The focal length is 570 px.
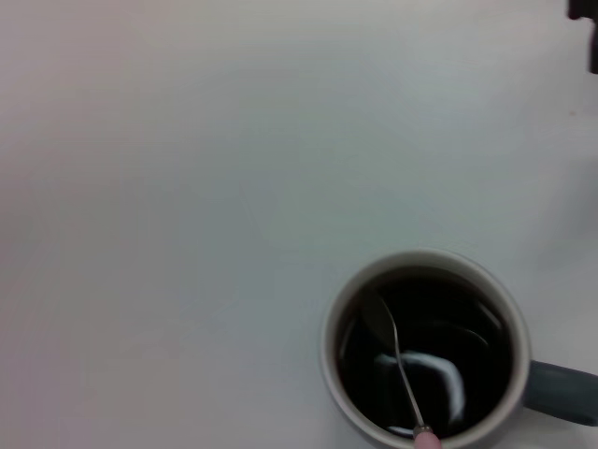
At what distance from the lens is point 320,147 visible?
36.0 centimetres

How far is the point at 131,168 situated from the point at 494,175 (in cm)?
23.6

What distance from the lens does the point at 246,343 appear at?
1.091ft

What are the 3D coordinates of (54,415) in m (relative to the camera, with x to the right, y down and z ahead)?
(-0.145, 0.115, 0.350)

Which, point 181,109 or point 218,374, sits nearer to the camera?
point 218,374

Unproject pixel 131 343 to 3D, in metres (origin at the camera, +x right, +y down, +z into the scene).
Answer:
(-0.099, 0.072, 0.351)

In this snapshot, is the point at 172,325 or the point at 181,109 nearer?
the point at 172,325

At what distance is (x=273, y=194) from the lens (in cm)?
35.9

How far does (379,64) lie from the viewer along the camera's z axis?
36.8 cm

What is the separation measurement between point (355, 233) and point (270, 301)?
0.065 metres

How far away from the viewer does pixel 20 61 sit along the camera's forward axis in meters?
0.451

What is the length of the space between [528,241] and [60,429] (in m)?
0.292

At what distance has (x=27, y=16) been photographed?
46.5 centimetres

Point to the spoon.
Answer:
[397, 355]

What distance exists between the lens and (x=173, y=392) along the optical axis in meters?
0.335

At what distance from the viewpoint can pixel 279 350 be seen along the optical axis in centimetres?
32.6
